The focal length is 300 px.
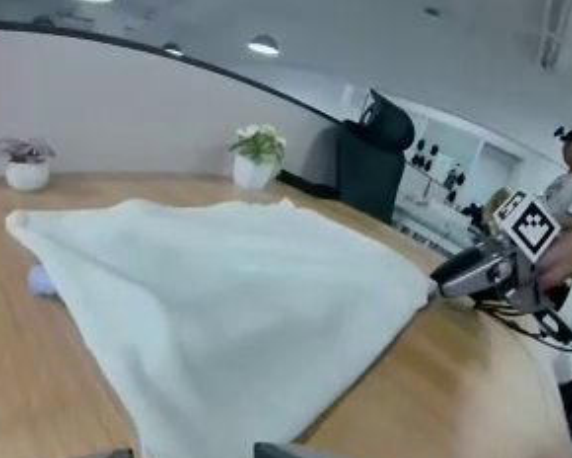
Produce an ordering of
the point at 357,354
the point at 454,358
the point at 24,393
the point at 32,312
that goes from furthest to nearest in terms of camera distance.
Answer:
1. the point at 454,358
2. the point at 357,354
3. the point at 32,312
4. the point at 24,393

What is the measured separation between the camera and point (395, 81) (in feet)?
17.71

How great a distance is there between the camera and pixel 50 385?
104 mm

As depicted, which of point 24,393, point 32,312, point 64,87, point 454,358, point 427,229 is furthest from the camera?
point 427,229

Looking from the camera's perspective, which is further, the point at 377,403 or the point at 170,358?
the point at 377,403

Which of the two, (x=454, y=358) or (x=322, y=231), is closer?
(x=454, y=358)

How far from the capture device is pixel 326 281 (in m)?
0.34

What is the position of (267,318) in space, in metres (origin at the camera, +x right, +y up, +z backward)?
(-0.013, -0.072, -0.235)

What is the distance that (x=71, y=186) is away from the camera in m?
0.39

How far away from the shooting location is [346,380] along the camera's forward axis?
203 mm

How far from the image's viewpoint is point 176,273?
0.801 ft

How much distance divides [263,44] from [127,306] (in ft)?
18.83

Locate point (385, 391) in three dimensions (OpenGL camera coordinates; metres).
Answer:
(0.082, -0.117, -0.211)

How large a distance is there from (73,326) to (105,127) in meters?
0.47

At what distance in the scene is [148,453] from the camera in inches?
3.82

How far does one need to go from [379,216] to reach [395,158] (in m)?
0.26

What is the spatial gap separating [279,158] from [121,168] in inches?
14.00

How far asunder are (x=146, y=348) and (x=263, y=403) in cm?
7.8

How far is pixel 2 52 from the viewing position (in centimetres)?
29.8

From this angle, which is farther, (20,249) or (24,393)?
(20,249)

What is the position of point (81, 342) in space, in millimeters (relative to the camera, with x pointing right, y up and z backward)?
(-120, -65, -139)

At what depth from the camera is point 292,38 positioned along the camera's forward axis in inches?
225.95

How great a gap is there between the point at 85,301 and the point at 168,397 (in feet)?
0.30
